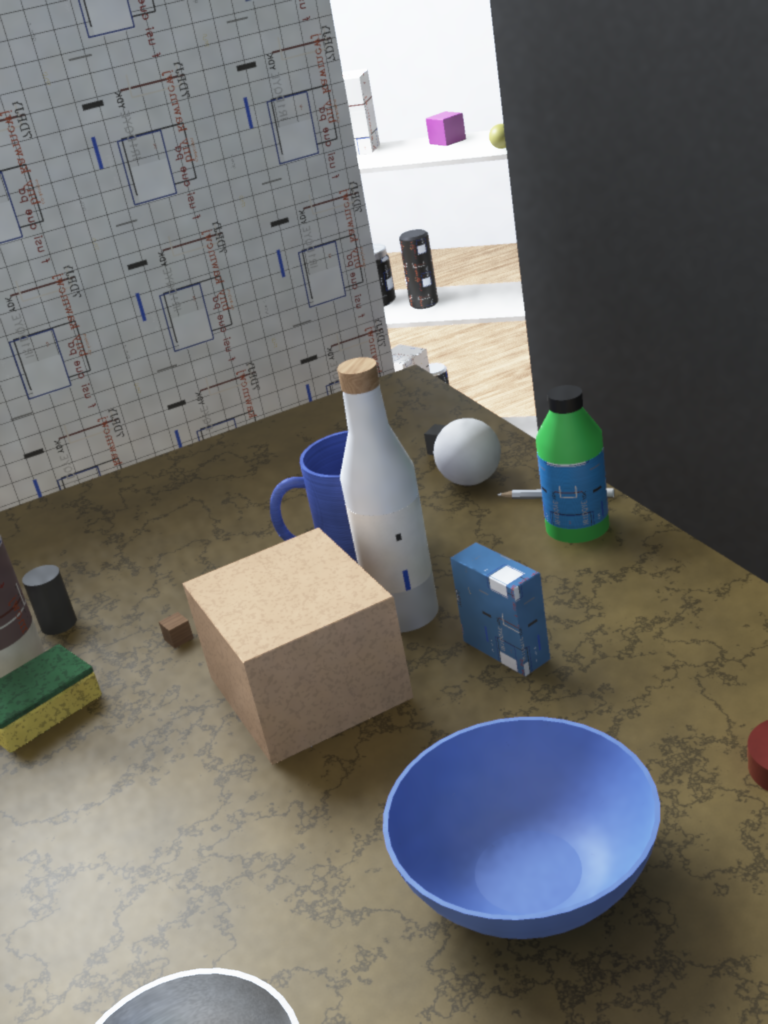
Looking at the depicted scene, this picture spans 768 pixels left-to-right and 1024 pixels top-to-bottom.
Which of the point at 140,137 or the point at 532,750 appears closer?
the point at 532,750

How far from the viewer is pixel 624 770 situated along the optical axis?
744 mm

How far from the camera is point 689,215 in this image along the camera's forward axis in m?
1.154

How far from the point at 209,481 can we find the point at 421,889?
2.285ft

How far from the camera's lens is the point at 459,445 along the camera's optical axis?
1.143 metres

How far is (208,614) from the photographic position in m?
0.883

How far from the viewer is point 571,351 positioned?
57.24 inches

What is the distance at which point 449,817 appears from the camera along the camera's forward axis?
2.529ft

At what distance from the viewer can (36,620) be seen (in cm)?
110.0

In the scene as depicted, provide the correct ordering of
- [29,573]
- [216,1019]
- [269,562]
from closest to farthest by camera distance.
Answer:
[216,1019] → [269,562] → [29,573]

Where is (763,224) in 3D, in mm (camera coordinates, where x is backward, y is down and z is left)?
(-1064, -259, -343)

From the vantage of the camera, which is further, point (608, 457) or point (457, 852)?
point (608, 457)

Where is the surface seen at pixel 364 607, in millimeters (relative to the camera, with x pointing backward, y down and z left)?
(-857, 69, 14)

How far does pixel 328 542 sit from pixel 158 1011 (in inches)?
15.31

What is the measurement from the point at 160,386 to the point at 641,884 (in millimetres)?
920

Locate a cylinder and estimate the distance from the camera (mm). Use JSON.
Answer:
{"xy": [49, 599], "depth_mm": 1055}

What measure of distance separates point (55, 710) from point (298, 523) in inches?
12.74

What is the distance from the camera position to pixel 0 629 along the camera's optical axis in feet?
3.233
